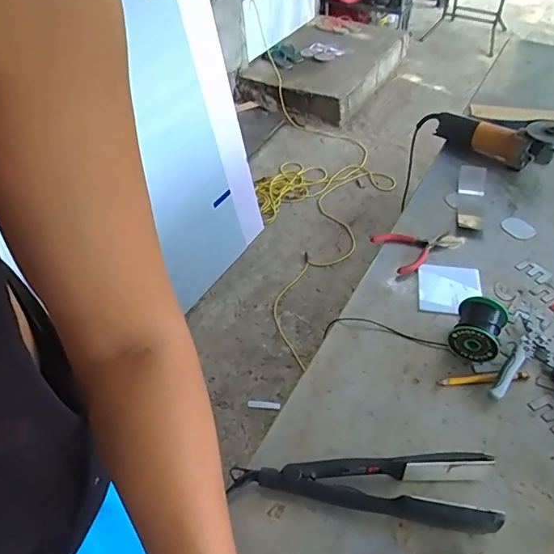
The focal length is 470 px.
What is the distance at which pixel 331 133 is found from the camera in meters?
2.46

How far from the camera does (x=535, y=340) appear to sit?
690 millimetres

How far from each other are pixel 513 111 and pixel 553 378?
2.578ft

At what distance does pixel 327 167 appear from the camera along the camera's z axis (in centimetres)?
237.0

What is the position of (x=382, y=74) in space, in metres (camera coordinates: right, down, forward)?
(0.593, -1.127, 2.669)

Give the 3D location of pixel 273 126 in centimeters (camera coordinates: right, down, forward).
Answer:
(-1.4, -79.7, 255.9)

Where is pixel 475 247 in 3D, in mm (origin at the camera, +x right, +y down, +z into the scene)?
(362, -54, 847)

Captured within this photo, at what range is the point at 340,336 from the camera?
0.72 m

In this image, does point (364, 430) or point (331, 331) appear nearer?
point (364, 430)

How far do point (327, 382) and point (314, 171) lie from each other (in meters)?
1.77

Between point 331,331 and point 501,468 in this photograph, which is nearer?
point 501,468

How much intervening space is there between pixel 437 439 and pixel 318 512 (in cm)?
18.2

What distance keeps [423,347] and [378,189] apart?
166.3 centimetres

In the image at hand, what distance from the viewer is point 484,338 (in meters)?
0.64

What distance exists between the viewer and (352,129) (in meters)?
2.53

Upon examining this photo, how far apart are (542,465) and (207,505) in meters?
0.46

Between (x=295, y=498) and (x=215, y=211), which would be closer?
(x=295, y=498)

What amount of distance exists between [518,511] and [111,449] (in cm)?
47.5

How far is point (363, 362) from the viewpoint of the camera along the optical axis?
0.69 metres

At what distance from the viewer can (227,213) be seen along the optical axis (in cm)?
182.8

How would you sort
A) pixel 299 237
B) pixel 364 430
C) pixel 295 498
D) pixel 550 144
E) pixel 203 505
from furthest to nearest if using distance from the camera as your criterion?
1. pixel 299 237
2. pixel 550 144
3. pixel 364 430
4. pixel 295 498
5. pixel 203 505

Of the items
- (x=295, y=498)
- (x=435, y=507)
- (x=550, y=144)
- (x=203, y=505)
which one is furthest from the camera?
(x=550, y=144)

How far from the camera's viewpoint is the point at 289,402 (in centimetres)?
64.5
